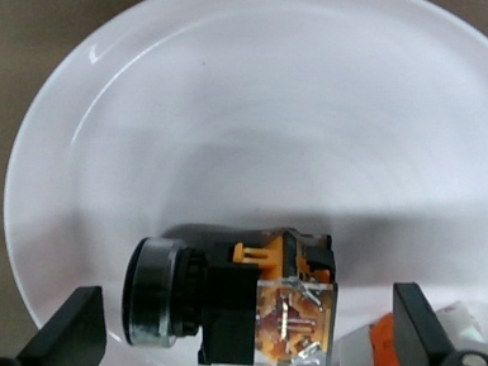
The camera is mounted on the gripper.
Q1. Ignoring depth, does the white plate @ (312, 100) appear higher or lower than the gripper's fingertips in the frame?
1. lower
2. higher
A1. 2

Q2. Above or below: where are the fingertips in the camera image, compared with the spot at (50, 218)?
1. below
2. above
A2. 1

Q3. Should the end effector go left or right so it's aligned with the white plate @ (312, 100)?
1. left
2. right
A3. 2

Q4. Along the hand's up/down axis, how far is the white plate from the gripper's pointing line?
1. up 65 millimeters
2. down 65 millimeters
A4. 1

